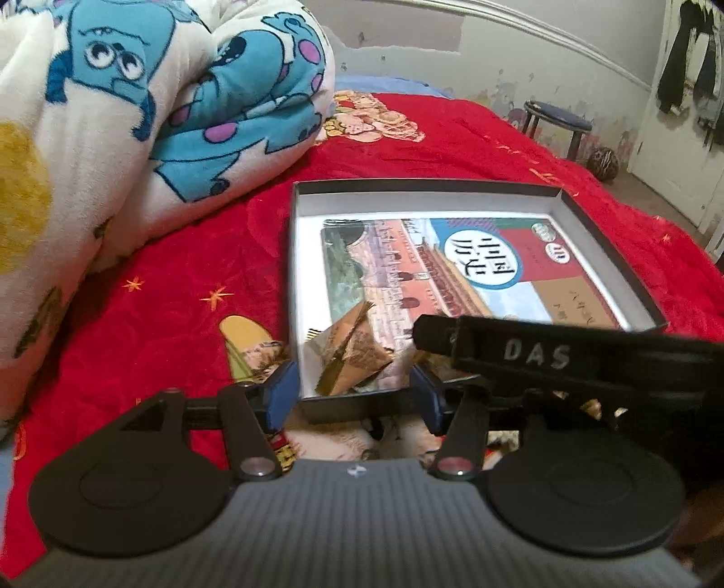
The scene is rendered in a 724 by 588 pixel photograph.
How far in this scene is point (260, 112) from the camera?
0.319m

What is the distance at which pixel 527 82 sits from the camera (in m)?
1.266

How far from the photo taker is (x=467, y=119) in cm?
60.4

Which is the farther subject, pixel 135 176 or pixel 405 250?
pixel 405 250

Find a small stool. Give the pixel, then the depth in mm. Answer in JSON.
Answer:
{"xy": [559, 120], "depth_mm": 994}

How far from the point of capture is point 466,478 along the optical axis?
0.057m

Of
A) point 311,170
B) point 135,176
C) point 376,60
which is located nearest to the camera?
point 135,176

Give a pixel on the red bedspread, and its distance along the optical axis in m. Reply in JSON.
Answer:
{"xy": [181, 281], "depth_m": 0.264}

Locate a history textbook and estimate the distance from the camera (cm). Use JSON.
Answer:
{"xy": [493, 267], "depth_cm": 29.3}

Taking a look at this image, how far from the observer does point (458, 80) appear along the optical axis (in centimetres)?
117.1

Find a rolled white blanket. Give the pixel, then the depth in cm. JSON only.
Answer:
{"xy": [113, 136], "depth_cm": 17.2}

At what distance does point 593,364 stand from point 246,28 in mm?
437

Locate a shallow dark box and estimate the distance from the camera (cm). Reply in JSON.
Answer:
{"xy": [428, 187], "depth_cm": 33.2}

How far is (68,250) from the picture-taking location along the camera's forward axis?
15.9cm

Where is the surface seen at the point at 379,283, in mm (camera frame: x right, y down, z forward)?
(18, -3, 271)

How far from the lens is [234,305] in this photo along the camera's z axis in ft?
0.828

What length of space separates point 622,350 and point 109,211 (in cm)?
29.1

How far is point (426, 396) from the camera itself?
0.345 ft

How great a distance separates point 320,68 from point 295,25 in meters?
0.071

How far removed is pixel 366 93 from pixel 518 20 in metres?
1.096

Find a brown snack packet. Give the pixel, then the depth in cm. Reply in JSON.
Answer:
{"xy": [349, 358], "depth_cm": 18.4}

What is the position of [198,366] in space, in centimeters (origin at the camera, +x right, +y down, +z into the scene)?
(-10.9, 5.5, 21.0)

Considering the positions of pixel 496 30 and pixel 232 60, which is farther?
pixel 496 30
